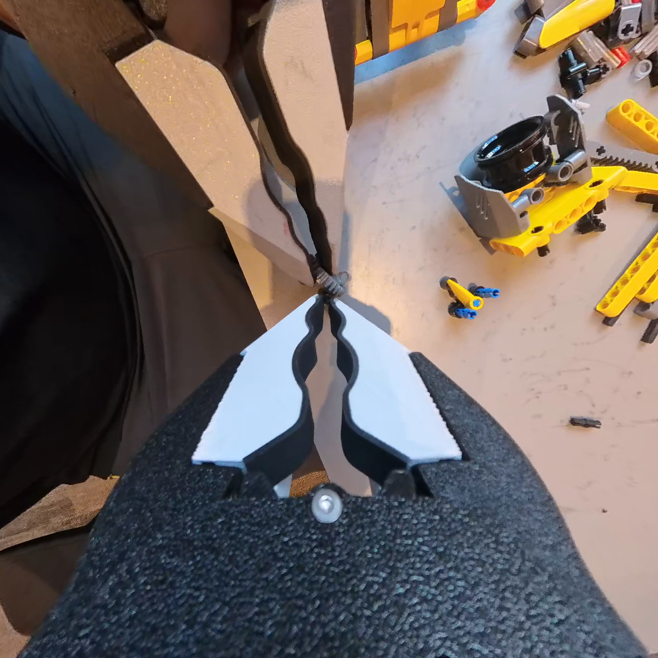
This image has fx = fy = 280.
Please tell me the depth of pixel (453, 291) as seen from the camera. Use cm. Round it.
16 centimetres from the camera.
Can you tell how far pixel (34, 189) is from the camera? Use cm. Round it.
That's 22 centimetres.
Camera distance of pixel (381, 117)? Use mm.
I'd say 156 millimetres.
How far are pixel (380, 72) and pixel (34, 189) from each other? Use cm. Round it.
I'd say 27 centimetres.
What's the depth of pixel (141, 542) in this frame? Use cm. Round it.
Pixel (141, 542) sits about 5 centimetres away.
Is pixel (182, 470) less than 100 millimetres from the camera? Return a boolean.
True
